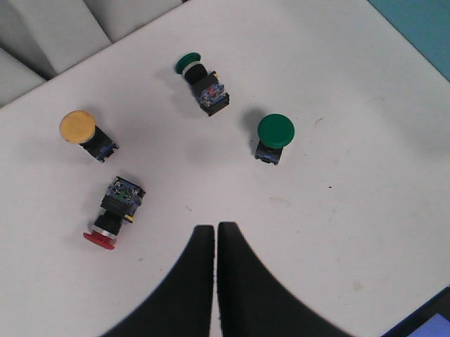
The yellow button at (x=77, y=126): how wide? 37 mm
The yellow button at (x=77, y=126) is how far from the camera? 371 mm
